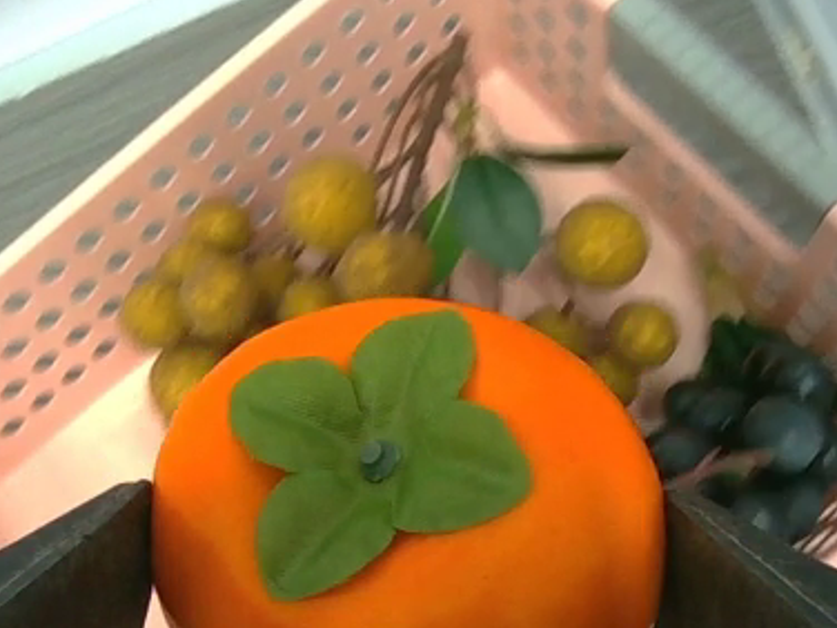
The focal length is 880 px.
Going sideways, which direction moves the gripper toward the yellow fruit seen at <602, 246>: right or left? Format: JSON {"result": "right"}
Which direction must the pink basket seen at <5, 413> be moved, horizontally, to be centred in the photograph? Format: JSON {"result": "right"}
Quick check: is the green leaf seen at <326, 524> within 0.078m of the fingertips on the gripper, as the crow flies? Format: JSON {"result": true}
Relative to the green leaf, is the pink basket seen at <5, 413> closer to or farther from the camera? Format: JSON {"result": "farther"}
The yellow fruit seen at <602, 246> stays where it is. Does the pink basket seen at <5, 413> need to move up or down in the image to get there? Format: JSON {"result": "up"}
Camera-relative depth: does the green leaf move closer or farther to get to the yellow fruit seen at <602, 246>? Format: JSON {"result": "farther"}
